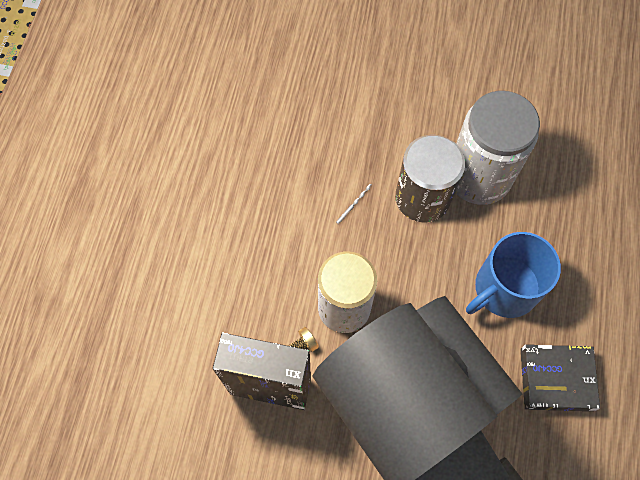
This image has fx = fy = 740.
The bolt at (305,340) is less than 200 cm from camera, true?
Answer: Yes
How far is the surface at (510,248) located from the box at (559,378)? Roughly is fine. Reply in plain English.
Answer: Around 17 cm, point to point.
Need to know if the surface at (544,373) is further from the camera than the surface at (461,104).
Answer: No
Estimate the depth separation of the jar at (496,145) relative to the surface at (416,387). Roughly is fine. Reply in plain English.
Answer: by 28 cm
The surface at (510,248) is how far from the camera? Roughly is fine. Reply in plain English.
Answer: It's about 92 cm away.
I'd like the distance from the camera to the mug at (518,273). Roughly is fine. Reply in plain English.
Answer: 94 cm or so.
am i right that the surface at (144,86) is further from camera than the box at (559,378)
Answer: Yes
